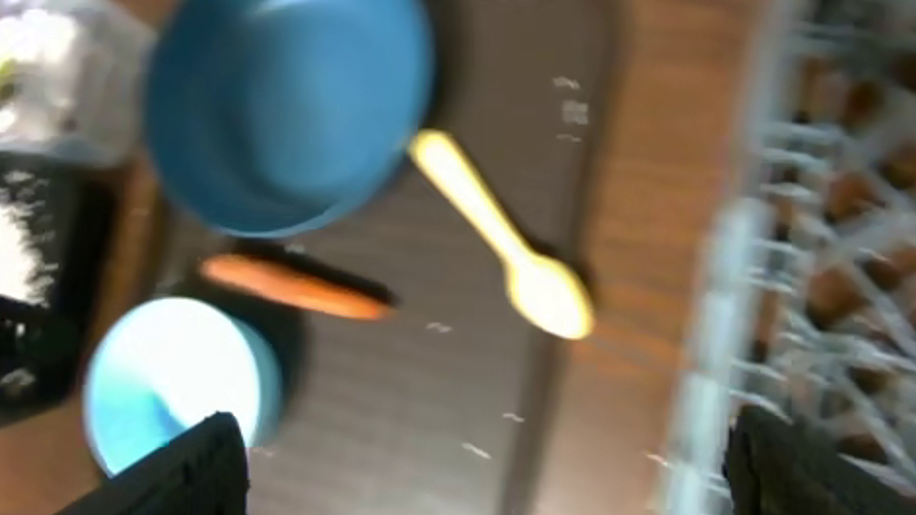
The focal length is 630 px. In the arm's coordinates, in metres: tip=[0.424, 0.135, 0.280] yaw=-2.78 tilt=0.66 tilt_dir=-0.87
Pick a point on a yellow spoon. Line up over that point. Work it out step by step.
Yellow spoon: at (547, 294)
Spot straight below the gripper: (599, 383)
Gap right in the image ≈ -0.026 m
Gap up in the image ≈ 0.050 m
Image right, in the arm's axes = (cos(yaw), sin(yaw)) = (cos(-2.78), sin(-2.78)) = (-0.935, -0.354)
Image up, in the arm's axes = (-sin(yaw), cos(yaw)) = (0.354, -0.935)
Move = gap right × image right + gap up × image up = -0.026 × (-0.935, -0.354) + 0.050 × (0.354, -0.935) = (0.042, -0.038) m
Goal = tip + move = (0.424, 0.135) + (0.042, -0.038) = (0.466, 0.097) m
Distance to move = √(0.042² + (-0.038)²) = 0.057 m
Lined up already (within 0.02 m)? 0.057 ≥ 0.02, so no
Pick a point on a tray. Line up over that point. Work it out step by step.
Tray: at (391, 471)
Spot straight below the gripper: (599, 383)
Gap right in the image ≈ -0.127 m
Gap up in the image ≈ -0.056 m
Image right, in the arm's axes = (cos(yaw), sin(yaw)) = (cos(-2.78), sin(-2.78)) = (-0.935, -0.354)
Image up, in the arm's axes = (-sin(yaw), cos(yaw)) = (0.354, -0.935)
Move = gap right × image right + gap up × image up = -0.127 × (-0.935, -0.354) + (-0.056) × (0.354, -0.935) = (0.099, 0.097) m
Goal = tip + move = (0.424, 0.135) + (0.099, 0.097) = (0.523, 0.232) m
Distance to move = √(0.099² + 0.097²) = 0.139 m
Lined up already (within 0.02 m)? 0.139 ≥ 0.02, so no
